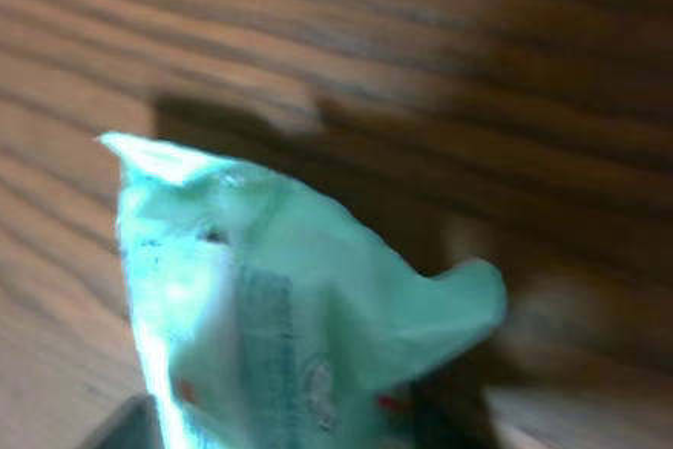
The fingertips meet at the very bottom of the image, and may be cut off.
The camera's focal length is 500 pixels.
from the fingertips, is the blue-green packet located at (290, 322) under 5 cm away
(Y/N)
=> Y
